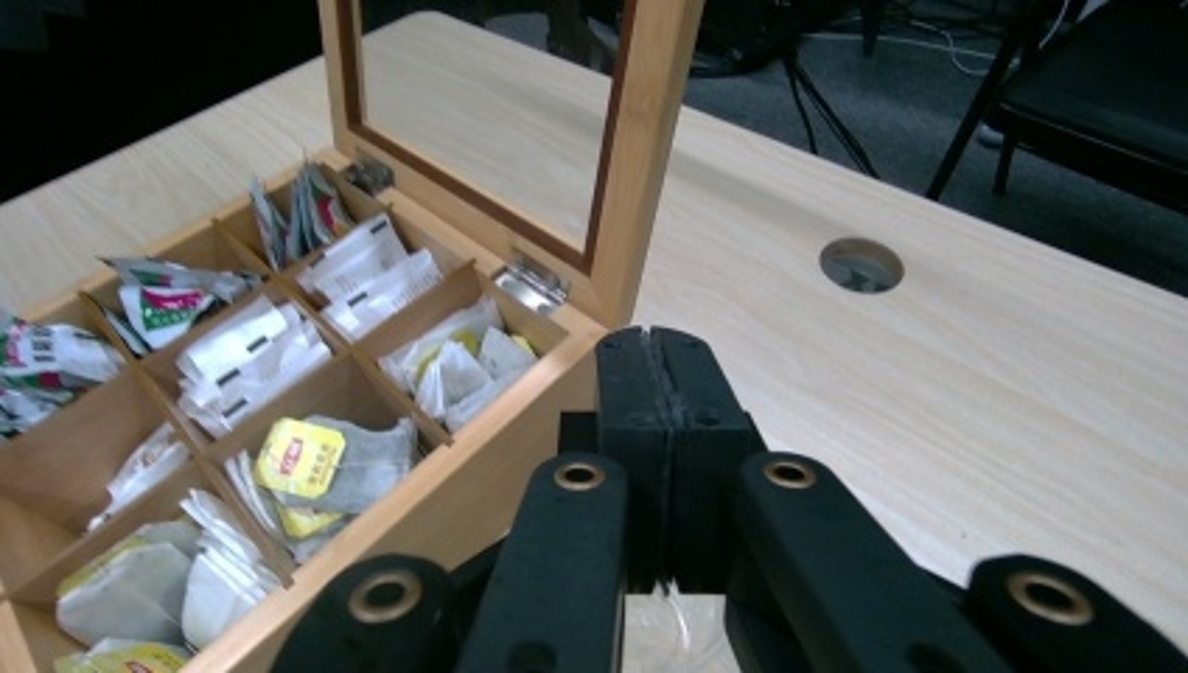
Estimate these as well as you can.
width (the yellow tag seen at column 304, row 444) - 0.031 metres
